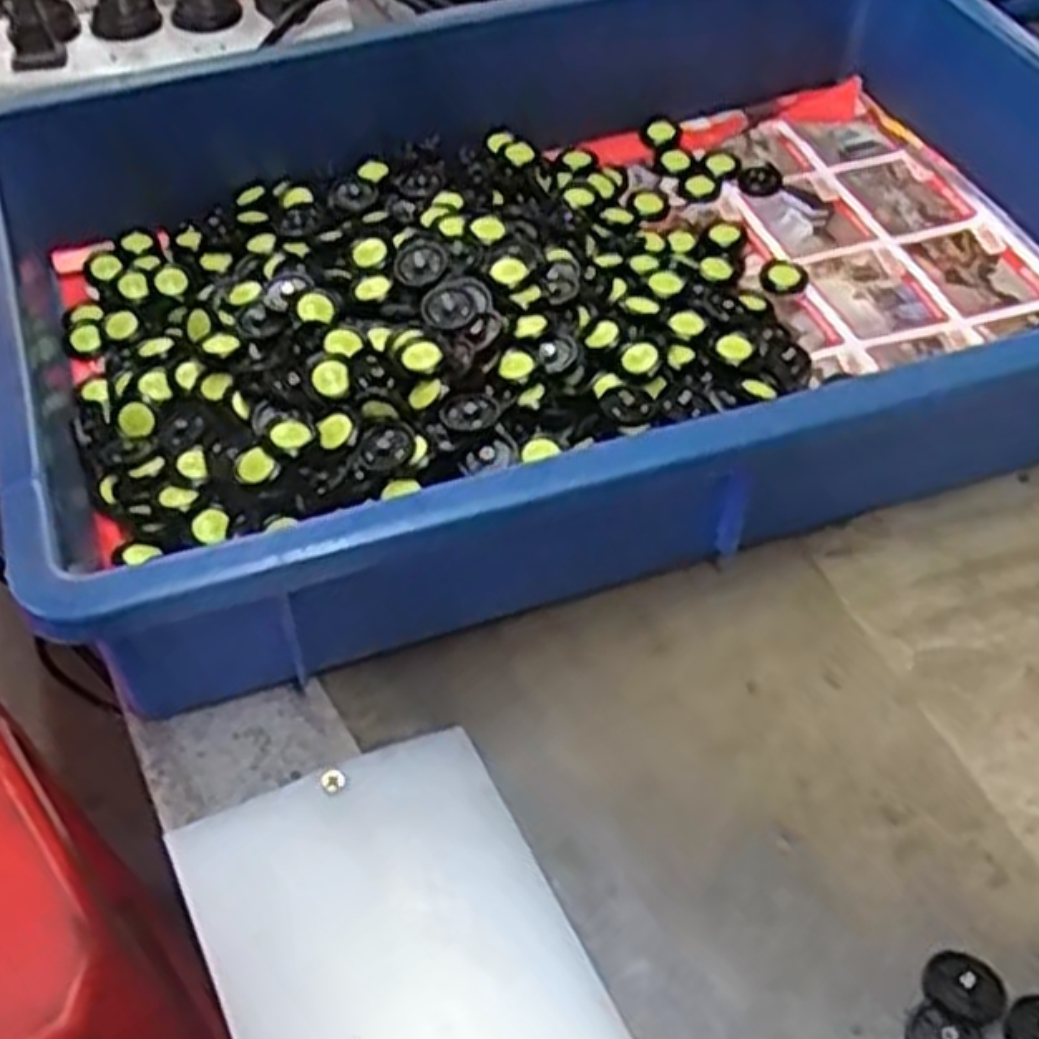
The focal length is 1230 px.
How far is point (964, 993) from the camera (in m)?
0.32
